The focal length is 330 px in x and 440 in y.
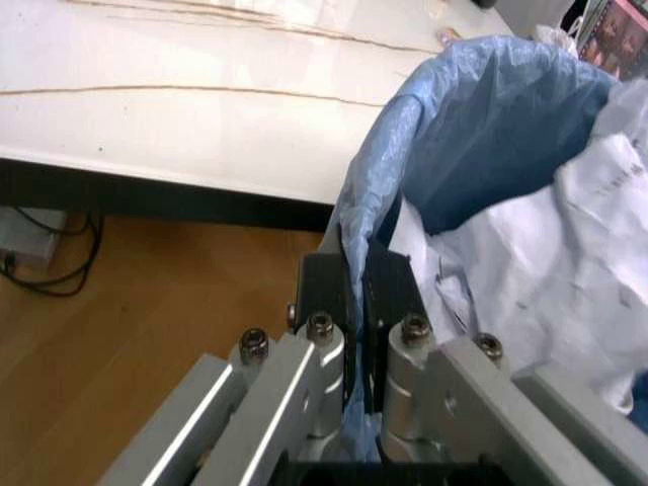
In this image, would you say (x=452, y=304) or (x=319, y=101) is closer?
(x=452, y=304)

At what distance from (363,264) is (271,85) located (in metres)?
0.187

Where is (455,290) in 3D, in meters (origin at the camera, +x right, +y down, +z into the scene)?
(0.072, 0.018, 0.173)

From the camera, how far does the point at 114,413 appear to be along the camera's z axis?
76.5 cm

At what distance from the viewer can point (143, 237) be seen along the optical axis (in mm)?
991

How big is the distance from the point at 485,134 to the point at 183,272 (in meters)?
0.969

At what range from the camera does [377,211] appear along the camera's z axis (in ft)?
0.395

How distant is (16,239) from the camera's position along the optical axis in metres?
0.797

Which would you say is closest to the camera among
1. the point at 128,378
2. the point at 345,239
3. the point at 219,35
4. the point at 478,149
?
the point at 345,239

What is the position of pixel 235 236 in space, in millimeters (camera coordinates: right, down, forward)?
(-290, -23, 1125)

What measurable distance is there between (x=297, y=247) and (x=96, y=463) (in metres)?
0.740

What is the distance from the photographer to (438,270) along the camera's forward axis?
7.06 inches

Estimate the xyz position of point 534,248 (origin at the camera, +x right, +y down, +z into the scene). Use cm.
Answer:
(10.9, 0.1, 16.5)

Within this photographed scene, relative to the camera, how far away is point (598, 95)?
0.555ft

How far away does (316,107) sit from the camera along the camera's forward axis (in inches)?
10.70

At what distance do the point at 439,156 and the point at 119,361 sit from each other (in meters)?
0.891

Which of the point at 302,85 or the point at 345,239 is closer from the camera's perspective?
the point at 345,239

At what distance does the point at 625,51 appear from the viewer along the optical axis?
0.749m

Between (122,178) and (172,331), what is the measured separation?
32.34 inches

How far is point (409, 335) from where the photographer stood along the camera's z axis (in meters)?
0.083

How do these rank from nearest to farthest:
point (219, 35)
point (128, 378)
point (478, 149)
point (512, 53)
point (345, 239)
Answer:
point (345, 239), point (512, 53), point (478, 149), point (219, 35), point (128, 378)

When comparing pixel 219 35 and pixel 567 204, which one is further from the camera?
pixel 219 35

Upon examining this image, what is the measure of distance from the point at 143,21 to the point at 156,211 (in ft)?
0.358
